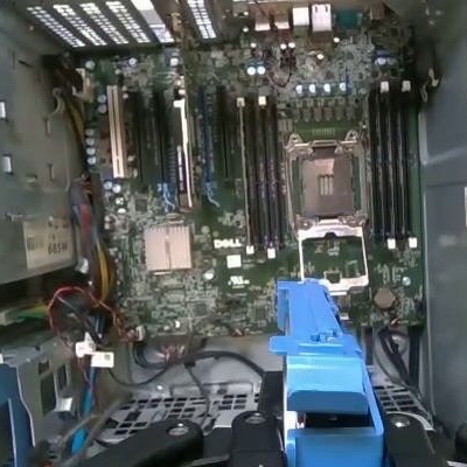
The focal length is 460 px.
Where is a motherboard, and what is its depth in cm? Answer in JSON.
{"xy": [252, 160], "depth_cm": 45.1}
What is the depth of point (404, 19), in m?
0.406
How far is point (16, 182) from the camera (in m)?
0.345
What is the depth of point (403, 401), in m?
0.438
